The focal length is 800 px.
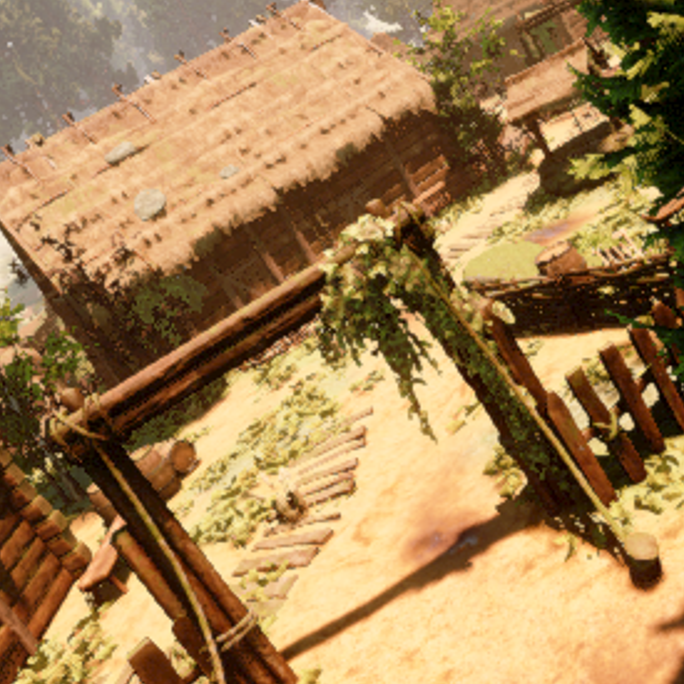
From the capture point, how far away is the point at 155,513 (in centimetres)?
785

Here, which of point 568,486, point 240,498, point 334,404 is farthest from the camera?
point 334,404

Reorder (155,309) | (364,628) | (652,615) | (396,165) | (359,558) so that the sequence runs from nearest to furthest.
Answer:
(652,615) → (364,628) → (359,558) → (155,309) → (396,165)

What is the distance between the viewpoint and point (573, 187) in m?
17.6

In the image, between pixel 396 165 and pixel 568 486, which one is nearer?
pixel 568 486

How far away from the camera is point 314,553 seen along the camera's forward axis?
35.3ft

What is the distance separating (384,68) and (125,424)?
780 inches

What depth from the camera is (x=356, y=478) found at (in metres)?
12.2

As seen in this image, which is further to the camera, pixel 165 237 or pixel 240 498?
pixel 165 237

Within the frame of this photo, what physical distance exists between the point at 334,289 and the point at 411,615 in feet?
11.9

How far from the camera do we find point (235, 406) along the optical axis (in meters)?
18.7

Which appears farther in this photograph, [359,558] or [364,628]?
[359,558]

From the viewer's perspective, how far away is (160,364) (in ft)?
24.2

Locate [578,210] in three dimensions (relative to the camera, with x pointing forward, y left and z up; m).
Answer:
(16.85, -5.19, 2.90)

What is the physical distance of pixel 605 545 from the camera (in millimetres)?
7399

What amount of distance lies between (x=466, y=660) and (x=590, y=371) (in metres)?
4.16

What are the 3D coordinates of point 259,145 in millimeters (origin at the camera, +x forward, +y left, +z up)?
(22787, 2285, 5696)

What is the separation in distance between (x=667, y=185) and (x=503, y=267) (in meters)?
9.52

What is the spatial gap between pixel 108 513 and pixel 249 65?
1541cm

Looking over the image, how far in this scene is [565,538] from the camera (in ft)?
25.9

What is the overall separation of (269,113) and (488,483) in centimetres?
1706

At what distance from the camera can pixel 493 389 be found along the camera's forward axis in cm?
782

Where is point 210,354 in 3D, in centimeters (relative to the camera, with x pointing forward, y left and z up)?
(740, 117, -9)
